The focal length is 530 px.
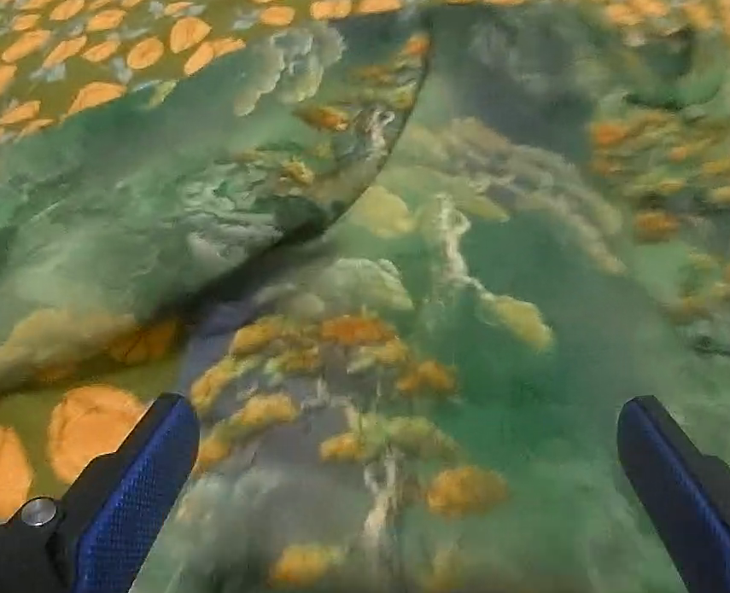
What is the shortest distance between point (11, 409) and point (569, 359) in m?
0.26

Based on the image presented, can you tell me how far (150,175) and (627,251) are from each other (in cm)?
24.5

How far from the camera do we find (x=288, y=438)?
0.20 m

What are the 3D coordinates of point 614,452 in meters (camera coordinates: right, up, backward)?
(0.099, -0.065, -0.192)

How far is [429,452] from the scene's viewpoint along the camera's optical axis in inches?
7.61

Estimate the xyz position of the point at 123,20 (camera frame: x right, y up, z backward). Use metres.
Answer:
(-0.211, 0.228, -0.372)

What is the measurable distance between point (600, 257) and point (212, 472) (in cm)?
20.3

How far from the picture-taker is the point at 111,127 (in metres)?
0.27

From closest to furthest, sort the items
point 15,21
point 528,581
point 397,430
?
point 528,581 → point 397,430 → point 15,21

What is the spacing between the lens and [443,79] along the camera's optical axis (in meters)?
0.28

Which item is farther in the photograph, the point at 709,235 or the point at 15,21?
the point at 15,21

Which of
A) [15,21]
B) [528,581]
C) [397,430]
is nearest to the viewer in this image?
[528,581]

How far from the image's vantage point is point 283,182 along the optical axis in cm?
22.9

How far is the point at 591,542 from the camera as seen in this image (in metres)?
0.17

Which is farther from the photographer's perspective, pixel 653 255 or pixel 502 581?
pixel 653 255

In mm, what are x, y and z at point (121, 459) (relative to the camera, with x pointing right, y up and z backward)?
(-44, -30, -85)

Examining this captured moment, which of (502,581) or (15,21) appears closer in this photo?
(502,581)

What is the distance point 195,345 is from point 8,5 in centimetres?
50.5

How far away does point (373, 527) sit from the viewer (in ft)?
0.58

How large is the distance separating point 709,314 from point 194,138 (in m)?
0.28

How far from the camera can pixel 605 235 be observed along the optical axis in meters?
0.25

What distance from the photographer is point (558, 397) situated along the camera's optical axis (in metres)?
0.21

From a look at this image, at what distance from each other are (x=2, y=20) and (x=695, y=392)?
0.66 metres
